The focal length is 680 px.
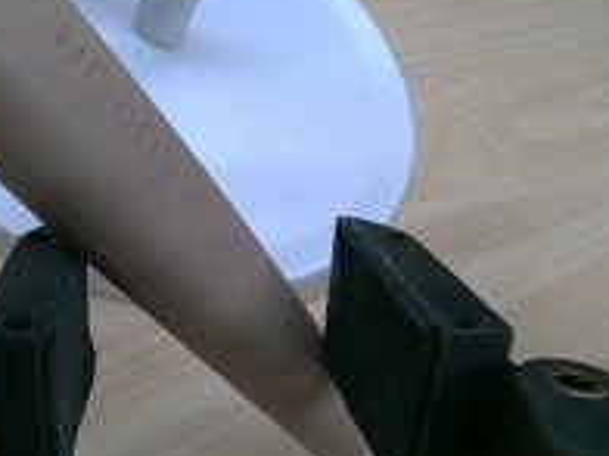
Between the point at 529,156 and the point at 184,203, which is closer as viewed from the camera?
the point at 184,203

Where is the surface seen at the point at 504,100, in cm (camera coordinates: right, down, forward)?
(9.0, -5.9, 34.4)

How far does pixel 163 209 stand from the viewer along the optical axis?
87 millimetres

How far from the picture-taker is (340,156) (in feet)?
0.81

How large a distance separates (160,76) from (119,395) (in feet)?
0.37

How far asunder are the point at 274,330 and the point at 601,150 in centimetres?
29.8

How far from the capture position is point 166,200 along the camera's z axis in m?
0.09

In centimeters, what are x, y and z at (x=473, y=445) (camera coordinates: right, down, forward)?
(2.0, 2.7, 8.6)

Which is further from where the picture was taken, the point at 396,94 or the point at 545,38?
the point at 545,38

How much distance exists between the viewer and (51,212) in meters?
0.08

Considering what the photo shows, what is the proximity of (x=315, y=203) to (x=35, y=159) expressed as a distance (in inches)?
6.15

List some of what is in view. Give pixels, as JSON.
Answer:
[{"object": "handle", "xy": [132, 107]}]

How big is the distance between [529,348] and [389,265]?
17.9 cm

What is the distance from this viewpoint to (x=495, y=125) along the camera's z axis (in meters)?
0.33

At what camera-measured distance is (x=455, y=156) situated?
30.1 centimetres

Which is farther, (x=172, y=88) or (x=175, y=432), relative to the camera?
(x=172, y=88)

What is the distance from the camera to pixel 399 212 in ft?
0.86

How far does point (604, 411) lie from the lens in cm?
7.5
